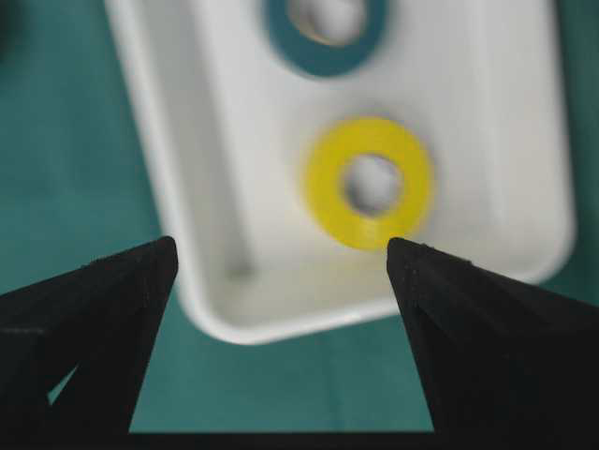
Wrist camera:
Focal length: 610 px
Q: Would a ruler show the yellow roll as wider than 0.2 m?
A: no
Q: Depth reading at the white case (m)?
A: around 0.339 m
